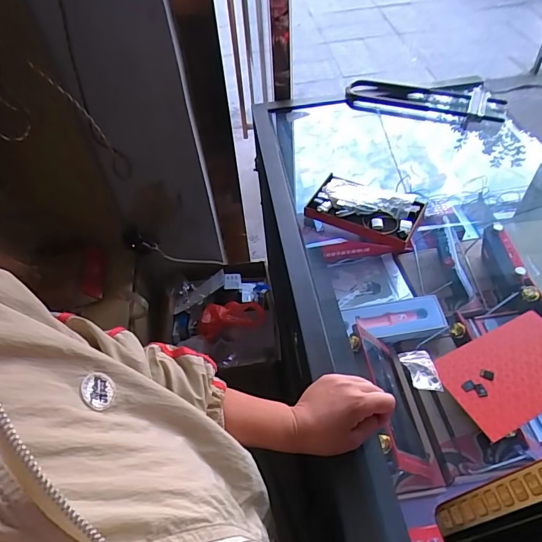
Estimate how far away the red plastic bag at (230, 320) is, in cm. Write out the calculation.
Edges: (197, 331), (263, 310)
Real size ≈ 21.5 cm
Size in pixels = √((263 − 197)² + (331 − 310)²) = 69 px
Focal length ≈ 410 px
Distance from the camera = focal length × real size / size in pixels = 410 × 21.5 / 69 = 127.8 cm
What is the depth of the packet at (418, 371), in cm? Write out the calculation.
Edges: (398, 354), (443, 390)
Real size ≈ 7.2 cm
Size in pixels = √((443 − 398)² + (390 − 354)²) = 58 px
Distance from the camera = focal length × real size / size in pixels = 410 × 7.2 / 58 = 50.9 cm
